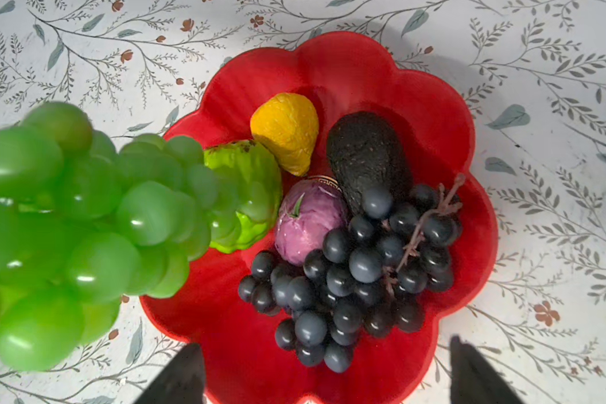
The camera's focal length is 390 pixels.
is it lined up with the black avocado within 3cm or not
A) Yes
B) No
=> B
Is the bright green bumpy fruit at (251, 162) at a distance of less than 8cm from the tips of the gripper fingers?
A) No
B) Yes
=> A
Gripper needs to go left or right to reach the red flower-shaped fruit bowl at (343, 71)?
A) left
B) right
=> B
Estimate depth: the black avocado.
A) 15.2cm
B) 26.3cm
=> B
Tell me whether the jaws would still fall short of the red flower-shaped fruit bowl once pushed 10cm along their axis.
A) No
B) Yes
=> B
